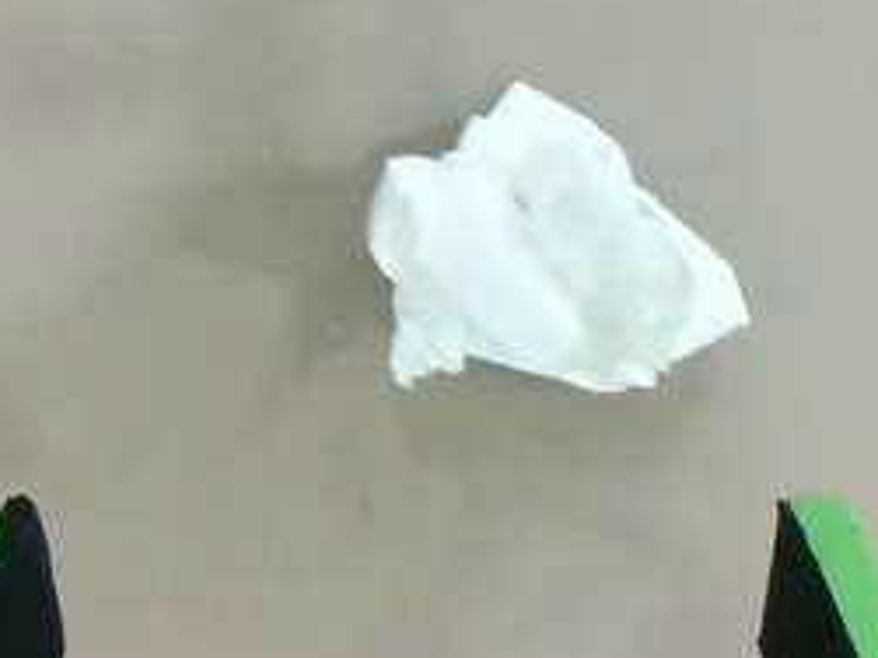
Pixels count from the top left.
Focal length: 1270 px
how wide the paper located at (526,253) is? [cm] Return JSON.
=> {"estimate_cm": 5.6}
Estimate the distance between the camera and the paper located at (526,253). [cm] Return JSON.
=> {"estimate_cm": 23.2}
